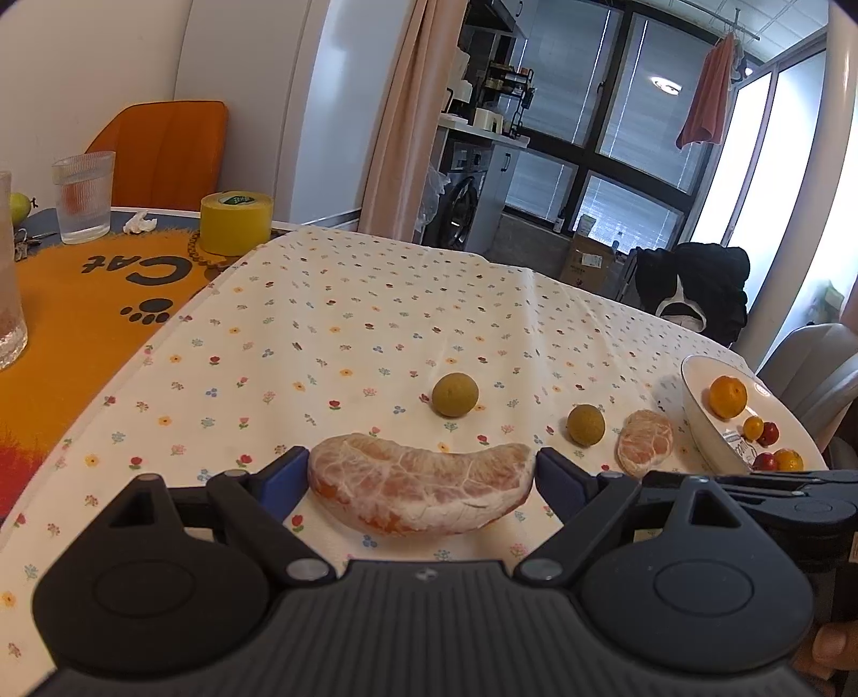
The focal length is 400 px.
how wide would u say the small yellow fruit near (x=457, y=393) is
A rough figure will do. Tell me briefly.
Around 28 millimetres across.

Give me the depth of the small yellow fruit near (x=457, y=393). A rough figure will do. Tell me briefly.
Depth: 230 millimetres.

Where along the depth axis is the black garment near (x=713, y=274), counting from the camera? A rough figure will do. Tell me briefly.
Estimated at 997 millimetres.

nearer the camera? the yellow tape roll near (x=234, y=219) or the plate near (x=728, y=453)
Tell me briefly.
Looks like the plate.

